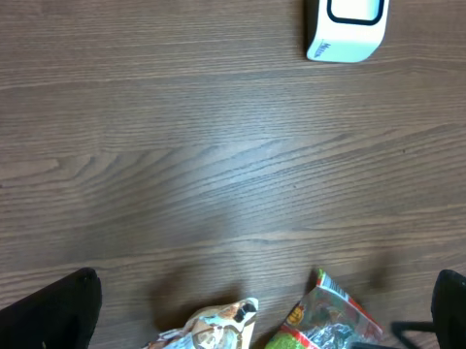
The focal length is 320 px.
### what in-plane offset gets the end effector aligned with the colorful candy bag located at (329, 324) in the wrist cam view
(in cm)
right by 8.7 cm, down by 28.3 cm

### How far forward of the tool tip is the colorful candy bag located at (329, 324), along the tool axis in cm?
21.2 cm

